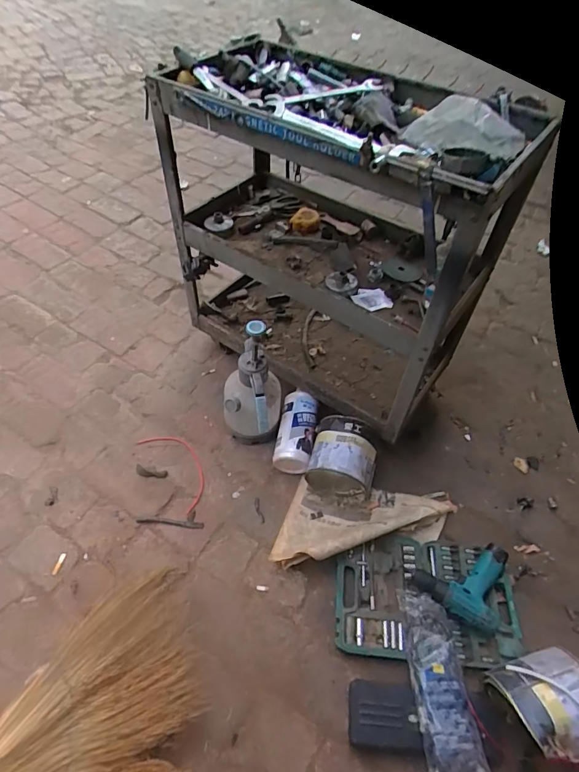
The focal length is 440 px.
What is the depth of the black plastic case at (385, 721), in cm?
83.8
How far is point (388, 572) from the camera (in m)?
0.941
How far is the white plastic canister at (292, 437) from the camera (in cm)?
121.2
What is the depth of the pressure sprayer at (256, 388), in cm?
109.7
